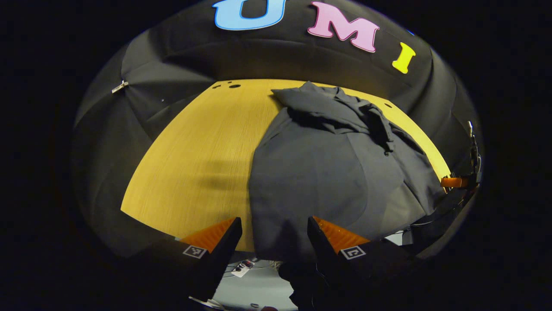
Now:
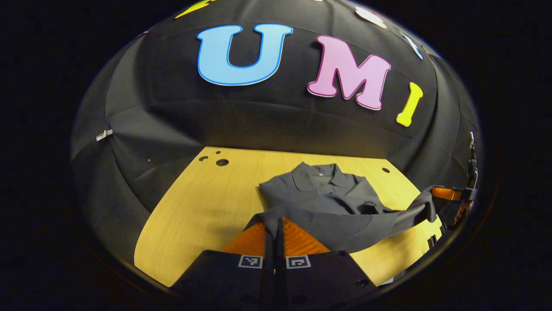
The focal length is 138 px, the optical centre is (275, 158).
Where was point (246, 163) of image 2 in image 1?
[256, 87]
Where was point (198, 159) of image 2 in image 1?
[211, 88]
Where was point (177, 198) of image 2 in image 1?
[195, 111]
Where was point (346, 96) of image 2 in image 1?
[342, 39]
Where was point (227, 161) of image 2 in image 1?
[239, 85]
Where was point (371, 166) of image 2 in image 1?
[374, 99]
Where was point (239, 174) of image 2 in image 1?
[250, 93]
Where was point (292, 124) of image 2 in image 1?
[297, 56]
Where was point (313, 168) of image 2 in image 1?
[319, 88]
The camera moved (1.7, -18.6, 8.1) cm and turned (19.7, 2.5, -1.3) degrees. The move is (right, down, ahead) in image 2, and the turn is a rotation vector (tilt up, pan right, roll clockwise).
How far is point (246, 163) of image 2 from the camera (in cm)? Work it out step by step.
In image 1: (256, 87)
Lens distortion: too large to triangulate
Depth: about 55.2 cm
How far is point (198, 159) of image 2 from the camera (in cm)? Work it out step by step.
In image 1: (211, 88)
Lens distortion: too large to triangulate
Depth: about 54.2 cm
